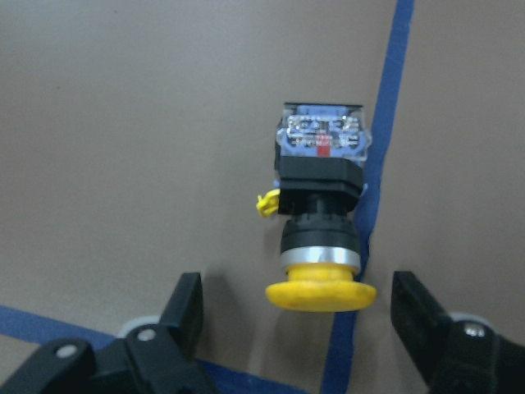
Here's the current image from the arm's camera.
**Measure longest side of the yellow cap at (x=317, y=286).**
3.7 cm

